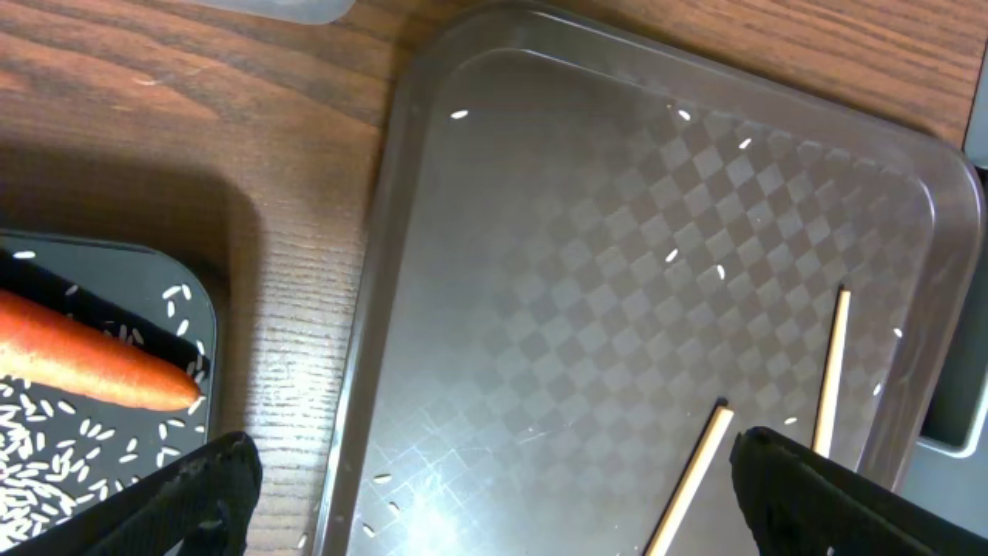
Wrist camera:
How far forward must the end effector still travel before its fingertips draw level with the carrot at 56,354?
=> 2.7 in.
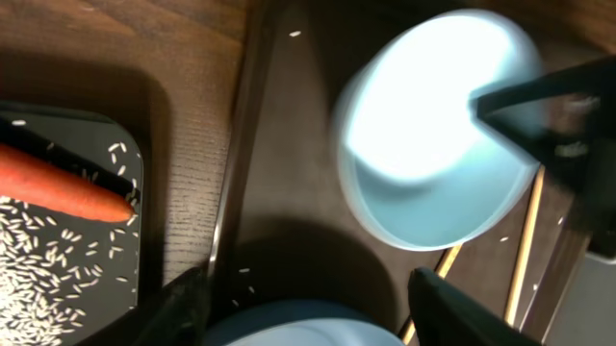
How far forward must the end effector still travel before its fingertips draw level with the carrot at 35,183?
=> 2.9 in.
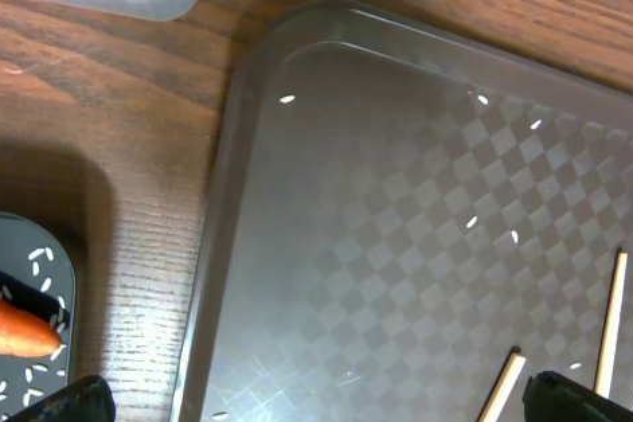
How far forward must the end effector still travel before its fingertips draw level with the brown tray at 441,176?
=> 5.7 in.
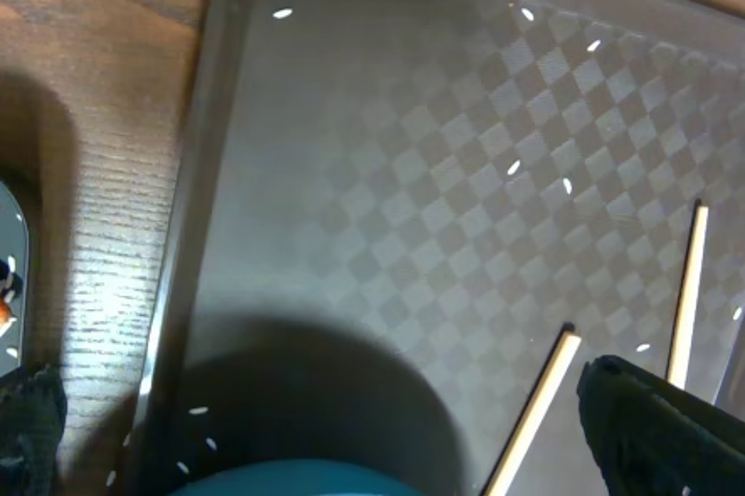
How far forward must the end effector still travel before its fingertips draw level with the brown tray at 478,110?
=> 5.8 in.
